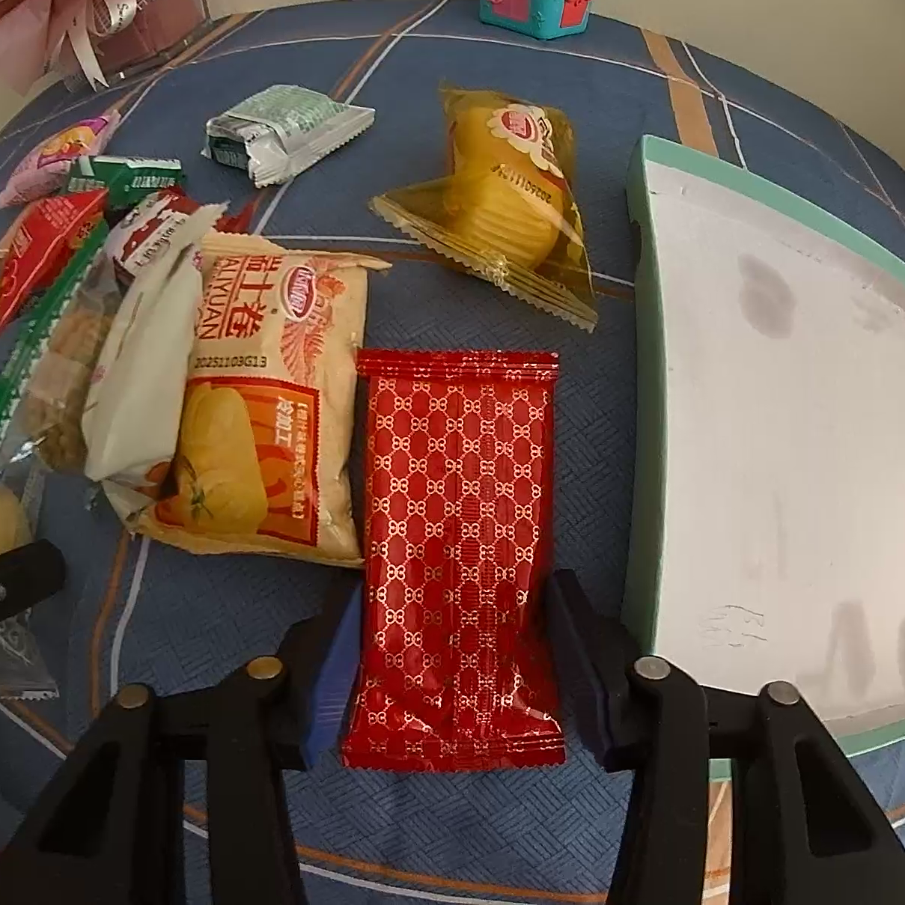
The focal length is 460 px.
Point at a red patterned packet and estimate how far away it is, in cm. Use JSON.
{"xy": [459, 531], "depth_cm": 11.6}
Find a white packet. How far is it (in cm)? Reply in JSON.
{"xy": [145, 359], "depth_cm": 7.3}
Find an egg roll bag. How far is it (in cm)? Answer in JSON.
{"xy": [272, 412], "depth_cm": 10.8}
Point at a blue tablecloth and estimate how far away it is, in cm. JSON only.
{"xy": [220, 644], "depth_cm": 11.5}
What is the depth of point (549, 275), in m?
0.135
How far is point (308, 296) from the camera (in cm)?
11.7
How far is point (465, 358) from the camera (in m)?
0.126
